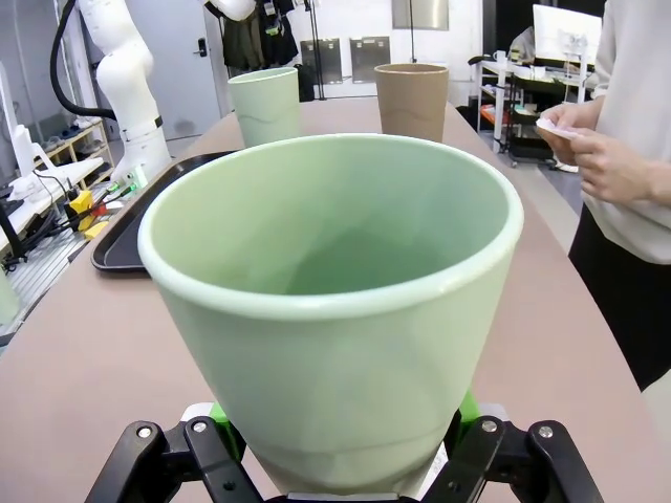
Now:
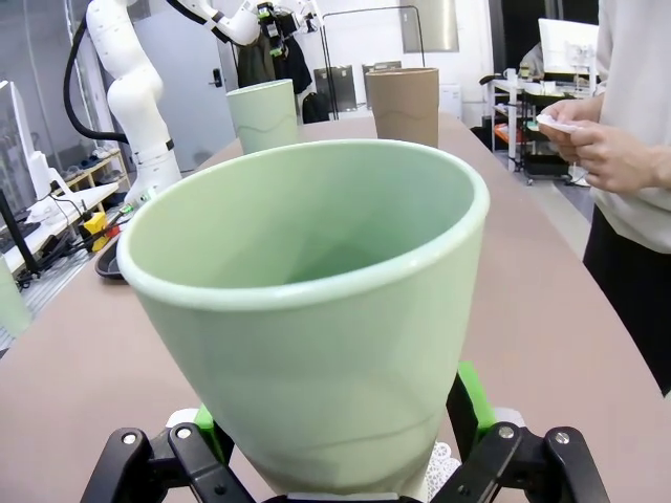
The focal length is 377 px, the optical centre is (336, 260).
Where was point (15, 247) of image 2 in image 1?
[0, 229]
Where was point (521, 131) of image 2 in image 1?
[508, 114]
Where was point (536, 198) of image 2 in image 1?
[519, 181]
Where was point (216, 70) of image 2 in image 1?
[201, 40]
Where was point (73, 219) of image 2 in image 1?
[57, 196]
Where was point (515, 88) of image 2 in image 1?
[504, 71]
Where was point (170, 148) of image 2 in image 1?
[159, 125]
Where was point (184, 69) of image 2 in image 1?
[168, 38]
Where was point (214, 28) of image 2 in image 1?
[207, 3]
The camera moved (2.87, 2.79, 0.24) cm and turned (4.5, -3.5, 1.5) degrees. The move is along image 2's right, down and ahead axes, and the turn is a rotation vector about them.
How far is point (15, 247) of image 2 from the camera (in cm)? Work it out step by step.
Same point in image 1: (0, 229)
Lens distortion: too large to triangulate
Depth by eye ≈ 83.4 cm
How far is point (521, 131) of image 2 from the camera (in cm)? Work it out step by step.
Same point in image 1: (508, 114)
Lens distortion: too large to triangulate
Depth by eye ≈ 259.2 cm
